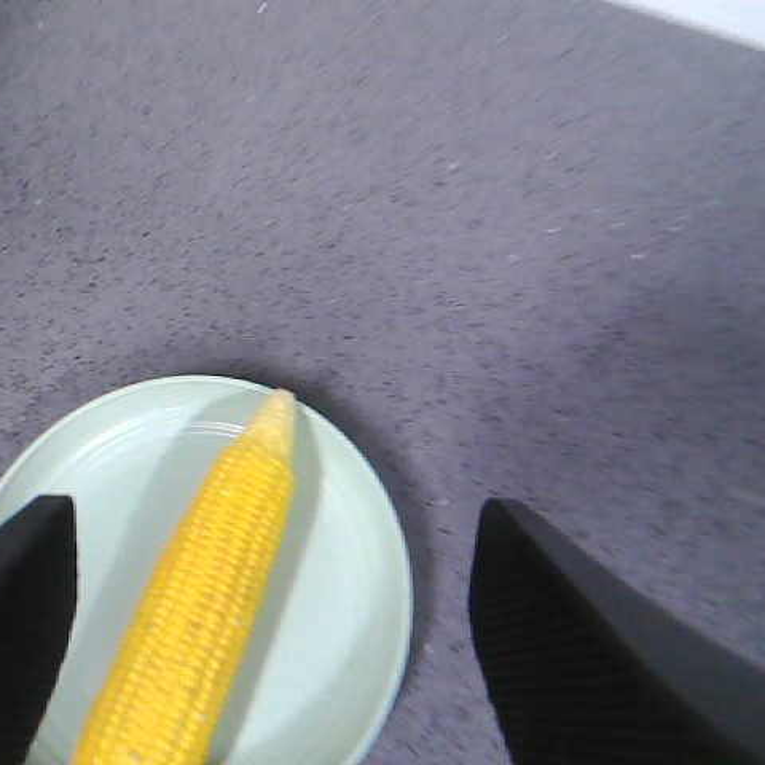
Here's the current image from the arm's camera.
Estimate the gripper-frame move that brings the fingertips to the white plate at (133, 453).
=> 69 millimeters to the left, 105 millimeters down, 231 millimeters forward
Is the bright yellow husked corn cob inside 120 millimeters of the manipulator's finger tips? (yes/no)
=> no
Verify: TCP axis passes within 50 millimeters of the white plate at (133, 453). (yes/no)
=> no
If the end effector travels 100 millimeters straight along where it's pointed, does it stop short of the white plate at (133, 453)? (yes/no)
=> yes
